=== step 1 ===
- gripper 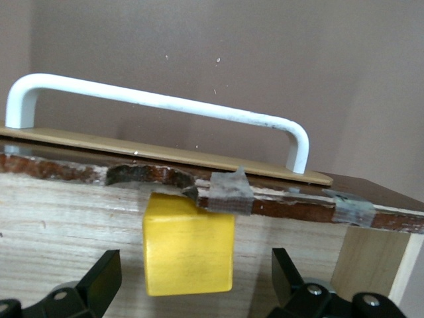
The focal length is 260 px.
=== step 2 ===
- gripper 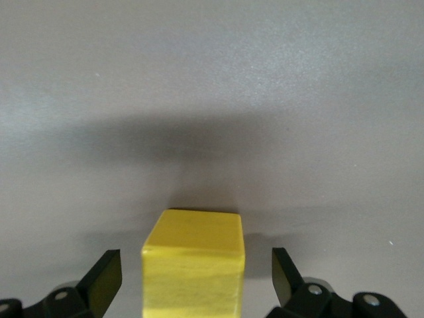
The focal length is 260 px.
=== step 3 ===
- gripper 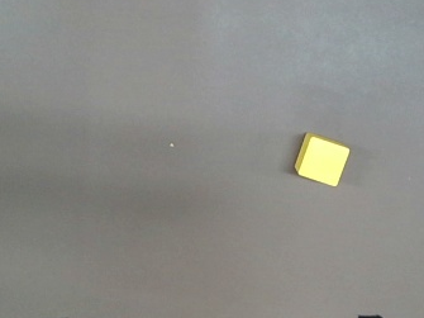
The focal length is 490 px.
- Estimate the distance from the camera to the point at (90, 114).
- That's 25.4 in.
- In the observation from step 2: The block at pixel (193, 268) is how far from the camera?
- Estimated at 5.1 in.
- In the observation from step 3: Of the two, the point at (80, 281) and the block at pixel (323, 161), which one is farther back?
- the point at (80, 281)
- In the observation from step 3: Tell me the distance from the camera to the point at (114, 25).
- It's about 24.5 in away.
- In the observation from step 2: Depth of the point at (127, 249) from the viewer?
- Somewhere near 7.1 in.
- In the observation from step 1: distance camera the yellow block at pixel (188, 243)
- Close to 5.0 in.
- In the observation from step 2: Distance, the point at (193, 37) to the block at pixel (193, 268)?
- That's roughly 5.0 in.
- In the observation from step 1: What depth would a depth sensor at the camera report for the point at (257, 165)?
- That's 6.0 in.
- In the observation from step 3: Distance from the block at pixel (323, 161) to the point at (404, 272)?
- 8.1 in or so.
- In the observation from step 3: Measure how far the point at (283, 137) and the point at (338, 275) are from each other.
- Approximately 8.0 in.
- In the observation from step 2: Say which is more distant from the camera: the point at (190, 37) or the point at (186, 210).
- The point at (186, 210), by depth.
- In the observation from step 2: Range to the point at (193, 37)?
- Looks like 5.7 in.
